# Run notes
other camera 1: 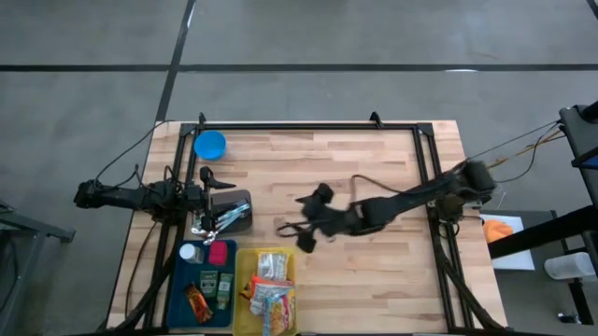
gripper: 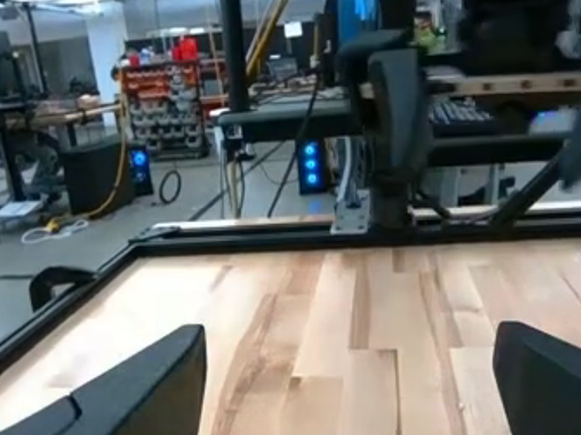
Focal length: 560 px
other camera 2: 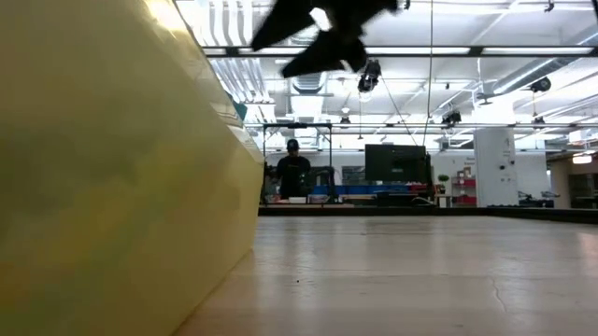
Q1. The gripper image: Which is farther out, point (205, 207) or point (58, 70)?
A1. point (58, 70)

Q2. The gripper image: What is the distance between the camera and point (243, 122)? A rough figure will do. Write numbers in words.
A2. one hundred thirty centimetres

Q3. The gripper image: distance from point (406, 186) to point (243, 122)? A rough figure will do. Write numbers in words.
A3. sixty-two centimetres

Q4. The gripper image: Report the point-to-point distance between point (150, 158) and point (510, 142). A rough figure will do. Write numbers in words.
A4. four hundred forty-seven centimetres

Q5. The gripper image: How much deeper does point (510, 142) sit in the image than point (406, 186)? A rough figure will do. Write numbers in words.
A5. forty-three centimetres

